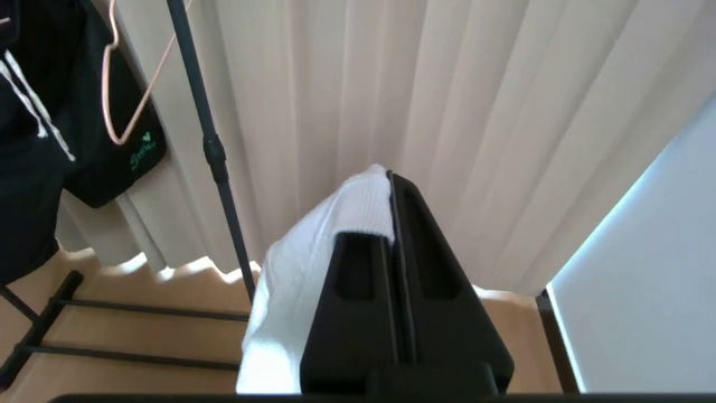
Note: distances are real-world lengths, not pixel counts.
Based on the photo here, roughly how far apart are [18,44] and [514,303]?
155.5 cm

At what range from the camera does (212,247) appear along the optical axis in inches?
50.81

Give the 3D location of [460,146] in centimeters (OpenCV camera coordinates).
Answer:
(26.4, -14.1, 92.8)

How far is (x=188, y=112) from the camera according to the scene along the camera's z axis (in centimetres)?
91.7

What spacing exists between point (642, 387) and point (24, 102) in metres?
1.397

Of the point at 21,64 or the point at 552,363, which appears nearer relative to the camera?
the point at 21,64

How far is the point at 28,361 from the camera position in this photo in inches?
44.69

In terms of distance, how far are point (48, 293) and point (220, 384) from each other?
74.2 cm

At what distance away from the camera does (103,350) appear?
3.825 feet

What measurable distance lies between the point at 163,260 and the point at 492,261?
1.175 metres

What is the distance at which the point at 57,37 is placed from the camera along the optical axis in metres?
0.626

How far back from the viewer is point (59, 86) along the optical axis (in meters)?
0.645

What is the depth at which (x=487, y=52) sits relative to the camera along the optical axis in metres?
0.753

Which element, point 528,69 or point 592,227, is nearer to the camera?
point 528,69

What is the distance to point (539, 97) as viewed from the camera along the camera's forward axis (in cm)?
81.4

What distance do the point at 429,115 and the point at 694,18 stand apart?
515mm

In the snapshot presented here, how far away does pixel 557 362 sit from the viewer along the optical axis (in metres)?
1.231

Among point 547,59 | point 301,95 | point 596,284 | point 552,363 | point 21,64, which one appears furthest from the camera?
point 552,363

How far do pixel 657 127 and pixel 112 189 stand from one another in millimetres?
1266

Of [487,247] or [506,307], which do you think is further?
[506,307]

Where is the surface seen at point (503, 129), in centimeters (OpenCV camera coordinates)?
(35.6, -17.5, 88.0)

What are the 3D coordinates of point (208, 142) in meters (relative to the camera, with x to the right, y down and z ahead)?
(-0.252, -0.101, 0.623)

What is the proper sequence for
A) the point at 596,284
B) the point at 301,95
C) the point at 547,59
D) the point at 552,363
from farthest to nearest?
the point at 552,363
the point at 596,284
the point at 301,95
the point at 547,59
